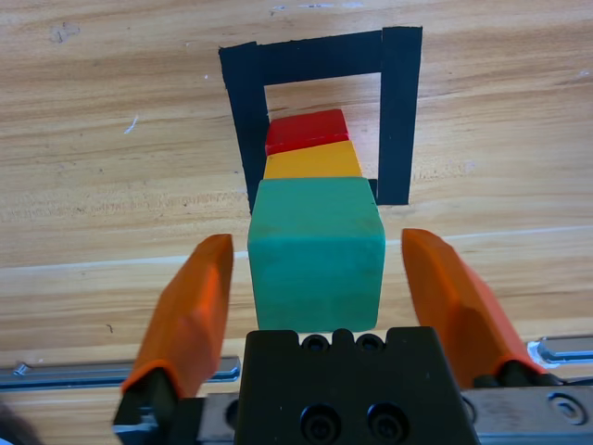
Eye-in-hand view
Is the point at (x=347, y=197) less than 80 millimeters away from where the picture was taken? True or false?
false
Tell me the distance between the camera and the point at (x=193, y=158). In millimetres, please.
220 millimeters
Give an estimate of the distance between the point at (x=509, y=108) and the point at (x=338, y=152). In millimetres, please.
114 millimeters
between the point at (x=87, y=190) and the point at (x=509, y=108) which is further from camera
the point at (x=87, y=190)
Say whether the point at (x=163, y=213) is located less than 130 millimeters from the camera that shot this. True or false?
false
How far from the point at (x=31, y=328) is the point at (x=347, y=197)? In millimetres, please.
318 millimeters
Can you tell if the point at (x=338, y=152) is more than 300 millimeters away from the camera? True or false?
false
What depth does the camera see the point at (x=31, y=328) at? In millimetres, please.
306 millimeters
